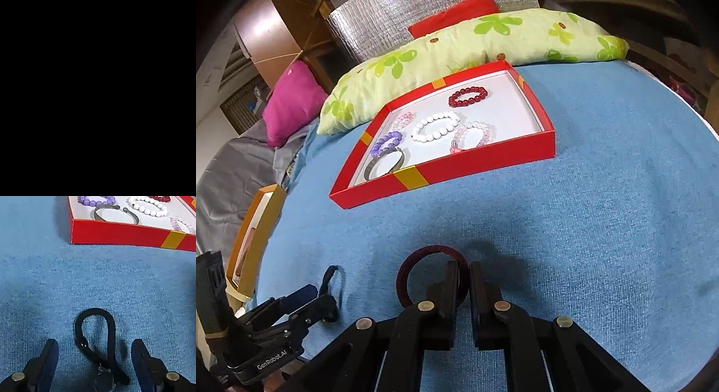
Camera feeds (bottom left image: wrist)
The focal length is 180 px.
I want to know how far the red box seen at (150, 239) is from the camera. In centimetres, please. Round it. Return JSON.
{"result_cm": 20}
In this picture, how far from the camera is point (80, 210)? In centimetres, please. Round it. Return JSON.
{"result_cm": 23}
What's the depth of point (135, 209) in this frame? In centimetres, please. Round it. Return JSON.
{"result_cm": 25}
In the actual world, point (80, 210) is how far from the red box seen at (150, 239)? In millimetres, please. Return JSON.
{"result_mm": 106}
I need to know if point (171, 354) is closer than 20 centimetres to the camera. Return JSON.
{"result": true}
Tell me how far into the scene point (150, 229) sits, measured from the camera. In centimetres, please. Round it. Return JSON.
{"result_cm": 18}
